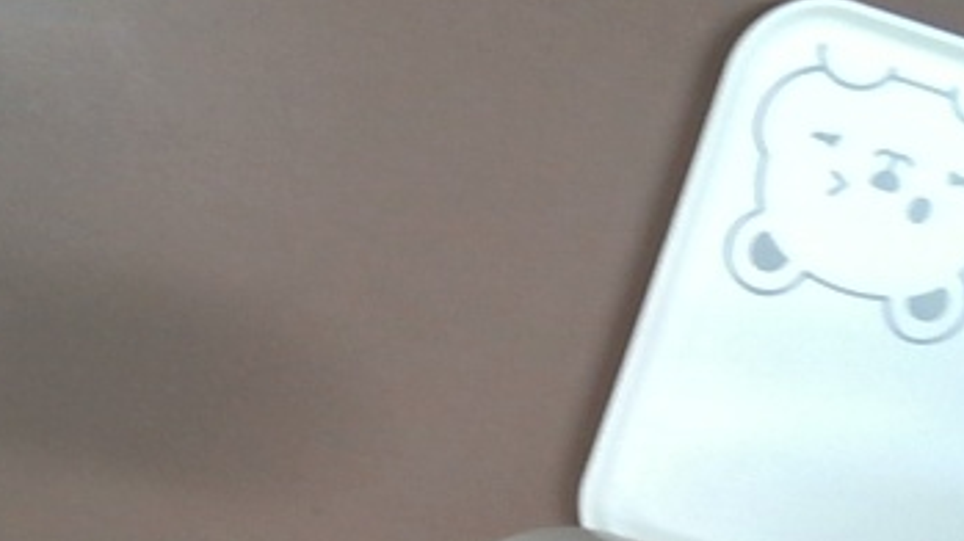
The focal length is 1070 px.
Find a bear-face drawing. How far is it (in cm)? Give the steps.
Pixel: (885, 191)
Edges: (848, 292), (916, 81)
Size in pixels = √((916 − 848)² + (292 − 81)²) = 222 px
True size ≈ 7.7 cm
Depth = focal length × true size / size in pixels = 1070 × 7.7 / 222 = 37.1 cm
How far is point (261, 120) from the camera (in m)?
0.390
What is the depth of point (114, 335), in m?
0.408
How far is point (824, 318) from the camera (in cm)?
39.4
